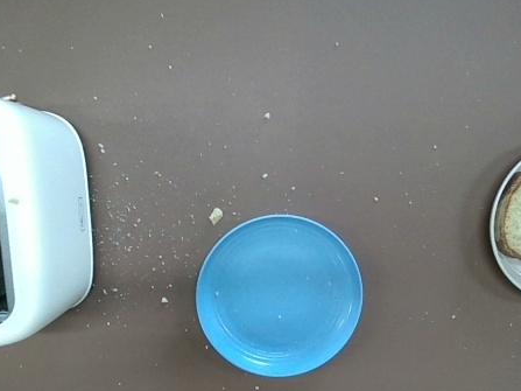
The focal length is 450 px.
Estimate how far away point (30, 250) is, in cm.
38.7
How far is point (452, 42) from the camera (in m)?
0.52
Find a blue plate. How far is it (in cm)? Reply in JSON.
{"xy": [280, 280], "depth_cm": 55.1}
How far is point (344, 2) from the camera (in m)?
0.51
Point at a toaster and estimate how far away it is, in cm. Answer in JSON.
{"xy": [7, 163], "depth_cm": 37.3}
